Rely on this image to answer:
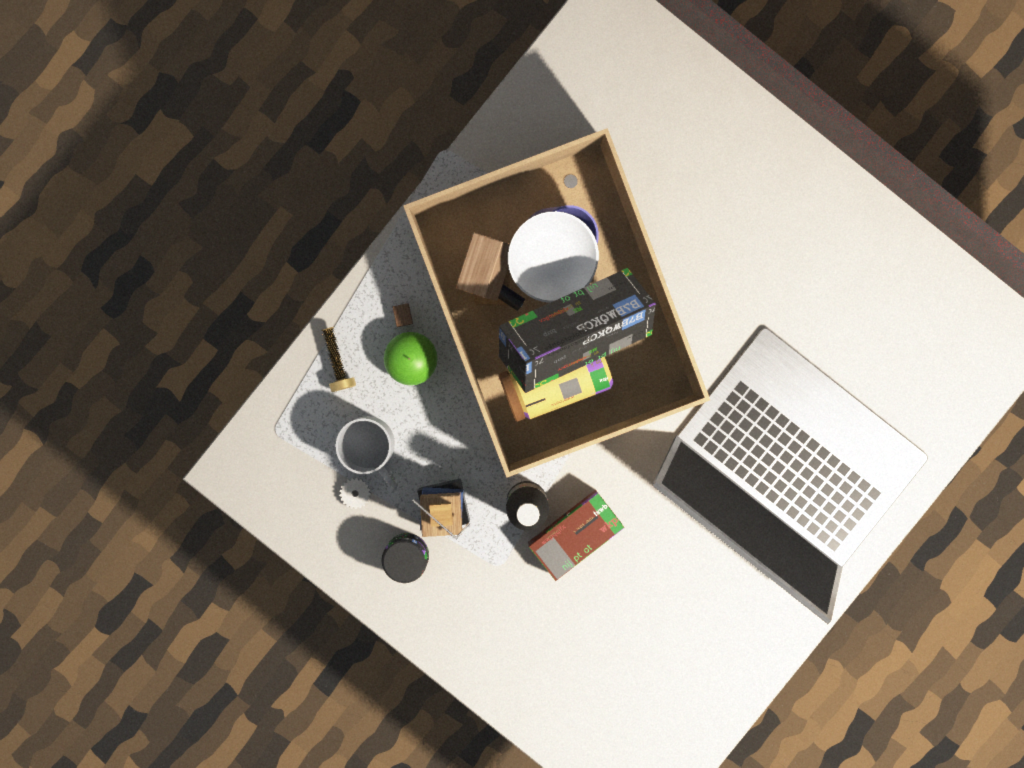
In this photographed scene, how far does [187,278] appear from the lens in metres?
3.64

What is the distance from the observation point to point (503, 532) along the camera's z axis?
9.926ft

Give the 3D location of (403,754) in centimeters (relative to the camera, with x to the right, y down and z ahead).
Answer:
(-19.2, 65.4, 365.8)

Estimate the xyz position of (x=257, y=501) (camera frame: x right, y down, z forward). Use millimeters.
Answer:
(-372, 172, 3027)

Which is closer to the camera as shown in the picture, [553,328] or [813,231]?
[553,328]

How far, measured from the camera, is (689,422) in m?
3.01

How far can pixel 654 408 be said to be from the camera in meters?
3.02

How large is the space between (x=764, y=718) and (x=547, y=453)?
0.95 meters

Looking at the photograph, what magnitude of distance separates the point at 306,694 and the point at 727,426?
3.453ft

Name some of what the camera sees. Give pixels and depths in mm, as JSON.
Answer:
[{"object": "bolt", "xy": [336, 363], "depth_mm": 2993}, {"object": "bottle", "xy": [527, 505], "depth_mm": 2793}]

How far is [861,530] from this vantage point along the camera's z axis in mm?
3016

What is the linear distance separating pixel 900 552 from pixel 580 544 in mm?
914

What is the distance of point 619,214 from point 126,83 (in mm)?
1075

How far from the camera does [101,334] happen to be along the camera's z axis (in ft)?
11.95

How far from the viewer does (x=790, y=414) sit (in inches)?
118.58

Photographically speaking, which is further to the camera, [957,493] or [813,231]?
[957,493]

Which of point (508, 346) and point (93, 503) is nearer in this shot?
point (508, 346)

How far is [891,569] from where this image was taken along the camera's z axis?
365.1cm
